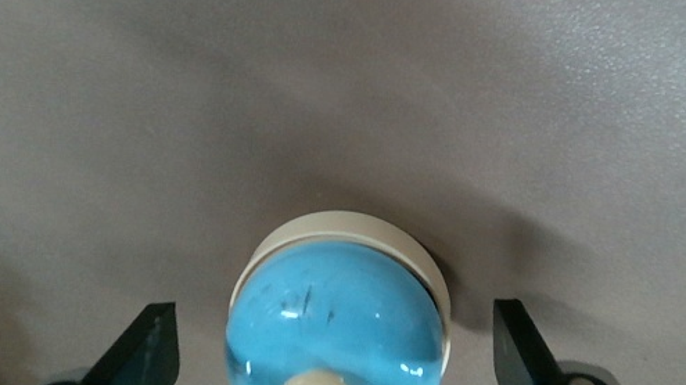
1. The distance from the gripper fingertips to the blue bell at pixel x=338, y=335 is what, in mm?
Around 39 mm to the blue bell at pixel x=338, y=335.
